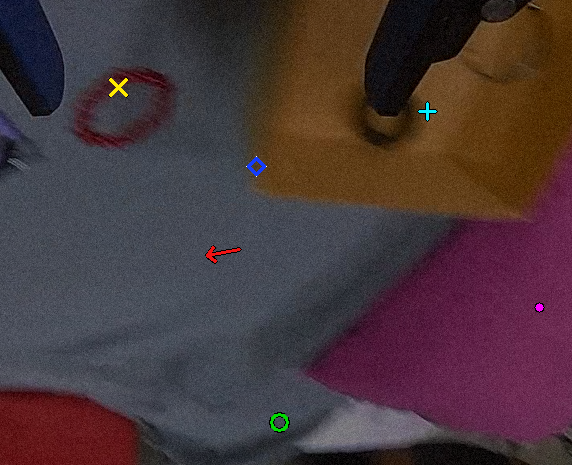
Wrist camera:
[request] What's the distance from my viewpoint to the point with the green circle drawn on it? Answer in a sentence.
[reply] Seen from the camera, the point with the green circle drawn on it lies at a depth of 61.9 cm.
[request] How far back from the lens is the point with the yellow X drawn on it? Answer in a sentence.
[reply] Along the camera's viewing axis, the point with the yellow X drawn on it is 27.7 cm out.
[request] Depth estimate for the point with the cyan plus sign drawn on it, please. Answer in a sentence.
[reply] The depth of the point with the cyan plus sign drawn on it is 31.3 cm.
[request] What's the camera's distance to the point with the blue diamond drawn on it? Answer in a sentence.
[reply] The distance from the camera to the point with the blue diamond drawn on it comes out to 24.8 cm.
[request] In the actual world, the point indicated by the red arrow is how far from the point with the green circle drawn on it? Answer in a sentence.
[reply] The Euclidean distance from the point indicated by the red arrow to the point with the green circle drawn on it measures 31.2 cm.
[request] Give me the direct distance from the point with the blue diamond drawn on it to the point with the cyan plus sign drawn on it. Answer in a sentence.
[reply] The estimated distance from the point with the cyan plus sign drawn on it to the point with the blue diamond drawn on it is 13.5 cm.
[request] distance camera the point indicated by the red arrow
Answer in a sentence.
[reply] From where the picture was taken, the point indicated by the red arrow is about 41.6 cm away.
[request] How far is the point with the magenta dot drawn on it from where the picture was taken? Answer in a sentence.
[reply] The distance from the camera to the point with the magenta dot drawn on it is 36.8 cm.
